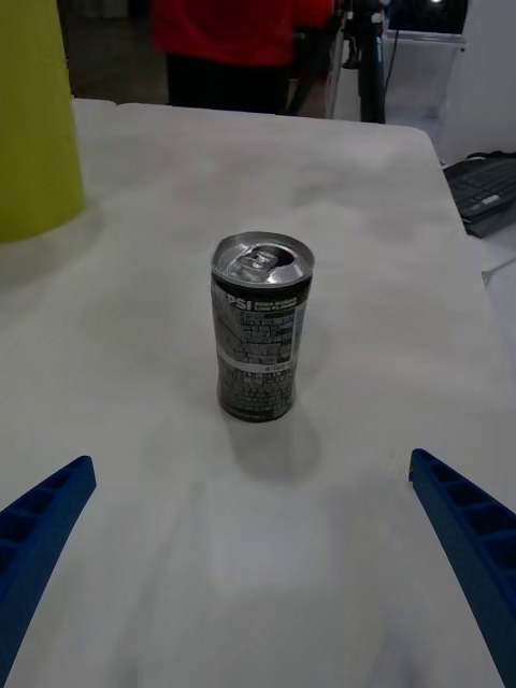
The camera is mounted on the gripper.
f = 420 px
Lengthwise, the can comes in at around four inches.
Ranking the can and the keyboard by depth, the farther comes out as the keyboard.
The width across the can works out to two inches.
